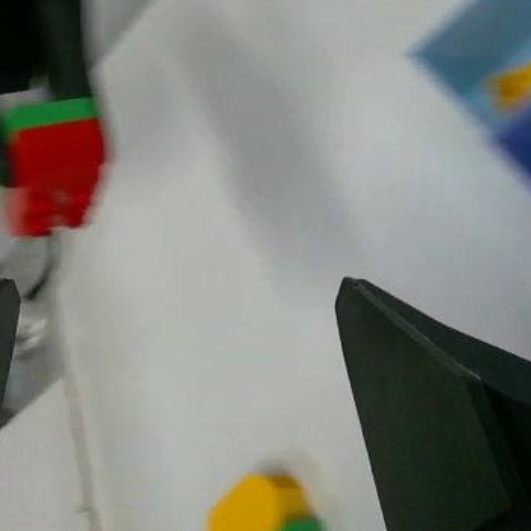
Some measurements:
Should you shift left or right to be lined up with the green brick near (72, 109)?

Left

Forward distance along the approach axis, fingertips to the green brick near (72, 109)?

3.6 inches

